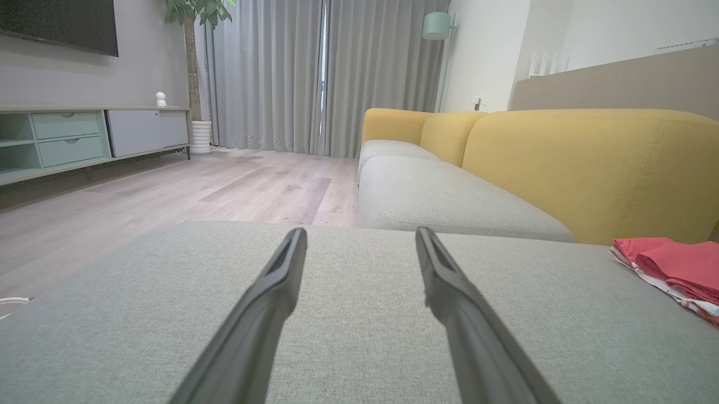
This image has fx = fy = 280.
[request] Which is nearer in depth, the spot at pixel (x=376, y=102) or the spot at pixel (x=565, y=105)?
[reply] The spot at pixel (x=565, y=105)
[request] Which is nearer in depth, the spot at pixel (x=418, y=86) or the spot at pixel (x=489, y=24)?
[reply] The spot at pixel (x=489, y=24)
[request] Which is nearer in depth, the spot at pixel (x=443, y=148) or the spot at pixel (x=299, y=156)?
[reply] The spot at pixel (x=443, y=148)
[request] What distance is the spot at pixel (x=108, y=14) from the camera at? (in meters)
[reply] 1.89 m
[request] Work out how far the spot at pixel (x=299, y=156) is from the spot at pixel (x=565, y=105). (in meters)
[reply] 2.84 m
